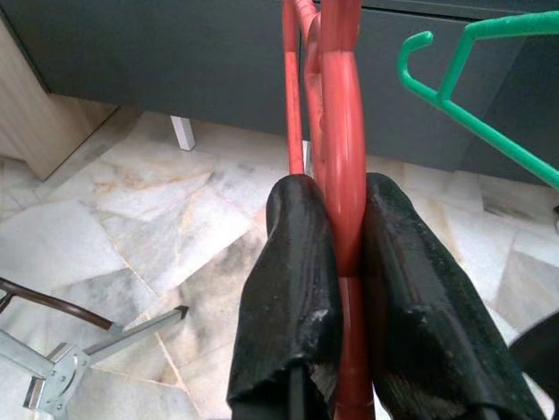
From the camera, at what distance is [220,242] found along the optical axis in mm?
991

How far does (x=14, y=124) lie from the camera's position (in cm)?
100.6

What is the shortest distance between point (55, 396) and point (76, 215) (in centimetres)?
68.2

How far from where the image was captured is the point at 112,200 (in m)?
1.099

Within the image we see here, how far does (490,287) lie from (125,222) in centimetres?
98.5

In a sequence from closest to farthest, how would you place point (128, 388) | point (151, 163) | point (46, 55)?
point (128, 388) → point (46, 55) → point (151, 163)

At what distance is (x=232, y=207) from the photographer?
1.071 meters

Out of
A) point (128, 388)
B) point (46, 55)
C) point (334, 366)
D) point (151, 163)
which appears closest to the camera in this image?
point (334, 366)

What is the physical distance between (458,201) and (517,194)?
0.594 feet

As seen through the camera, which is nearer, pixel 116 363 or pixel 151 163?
pixel 116 363

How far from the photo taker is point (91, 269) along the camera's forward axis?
37.10 inches

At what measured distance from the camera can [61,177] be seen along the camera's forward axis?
1165mm

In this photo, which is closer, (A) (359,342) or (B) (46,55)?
(A) (359,342)

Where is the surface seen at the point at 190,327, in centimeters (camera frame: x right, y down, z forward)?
(-20.7, 27.2, 84.3)

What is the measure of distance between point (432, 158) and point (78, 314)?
33.69 inches

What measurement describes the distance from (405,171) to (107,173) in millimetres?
959

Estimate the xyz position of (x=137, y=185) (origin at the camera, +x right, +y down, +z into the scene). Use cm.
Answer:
(-44.6, -7.6, 113.6)

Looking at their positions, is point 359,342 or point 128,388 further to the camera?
point 128,388

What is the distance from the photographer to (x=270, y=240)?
71 mm

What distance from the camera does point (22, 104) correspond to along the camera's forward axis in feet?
3.304

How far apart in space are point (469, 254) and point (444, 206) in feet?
0.551

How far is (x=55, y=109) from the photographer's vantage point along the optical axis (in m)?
1.110

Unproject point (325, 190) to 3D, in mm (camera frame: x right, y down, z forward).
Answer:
(11, -5, 87)
